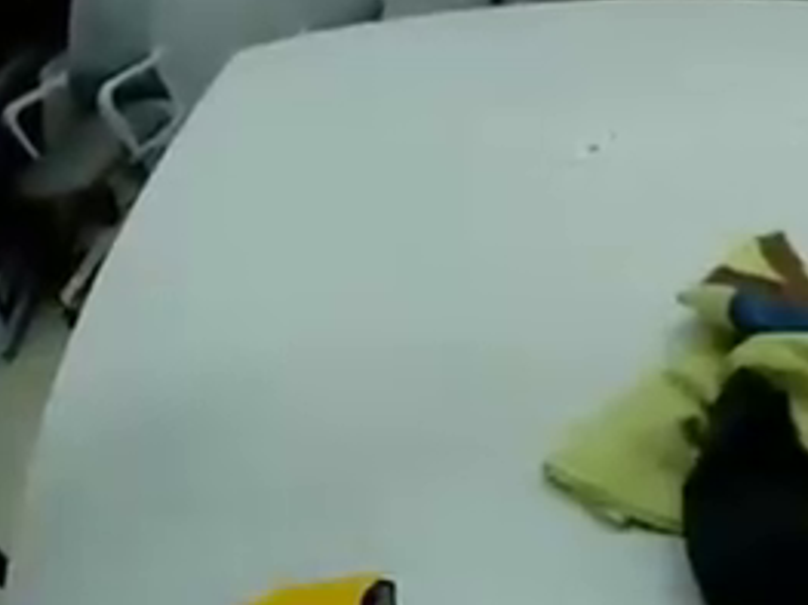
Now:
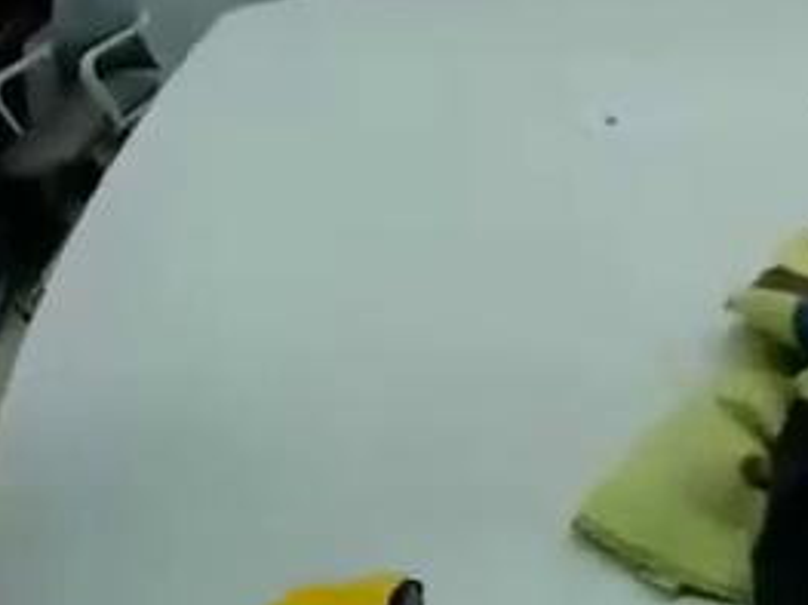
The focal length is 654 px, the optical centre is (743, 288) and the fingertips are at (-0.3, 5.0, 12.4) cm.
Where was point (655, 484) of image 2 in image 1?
[610, 439]
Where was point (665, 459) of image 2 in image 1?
[619, 419]
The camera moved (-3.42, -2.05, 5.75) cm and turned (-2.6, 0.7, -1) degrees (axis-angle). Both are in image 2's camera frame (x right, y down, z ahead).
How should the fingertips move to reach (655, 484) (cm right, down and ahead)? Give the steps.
Match in image 1: (610, 439)
Lens distortion: small
With the camera's turn undone = (610, 439) rotated by (2.6, -0.7, 1) degrees = (601, 406)
Parallax in y = 406 − 484 = -78 px
Pixels from centre = 406 − 288 = 118 px
Depth = (focal length × move down − pixels from centre × move ahead) / parallax = (654 × (-2.05) − 118 × 5.75) / (-78) = (-1340.7 − 678.5) / (-78) = -2019.2 / (-78) = 25.9 cm
Right of the camera ≈ -3.6 cm
Down from the camera ≈ 8.1 cm
From the fingertips = (right, down, depth) − fingertips = (-3.6, 8.1, 25.9) − (-0.3, 5.0, 12.4) = (-3.3, 3.1, 13.5) cm
Between the fingers? no
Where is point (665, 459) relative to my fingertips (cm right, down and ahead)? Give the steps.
Match in image 1: (619, 419)
Lens distortion: small
With the camera's turn undone = (619, 419) rotated by (2.6, -0.7, 1) degrees = (610, 386)
Parallax in y = 386 − 459 = -73 px
Pixels from centre = 386 − 288 = 98 px
Depth = (focal length × move down − pixels from centre × move ahead) / parallax = (654 × (-2.05) − 98 × 5.75) / (-73) = (-1340.7 − 563.5) / (-73) = -1904.2 / (-73) = 26.1 cm
Right of the camera ≈ -3.2 cm
Down from the camera ≈ 7.0 cm
From the fingertips = (right, down, depth) − fingertips = (-3.2, 7.0, 26.1) − (-0.3, 5.0, 12.4) = (-2.9, 2.0, 13.7) cm
Between the fingers? no
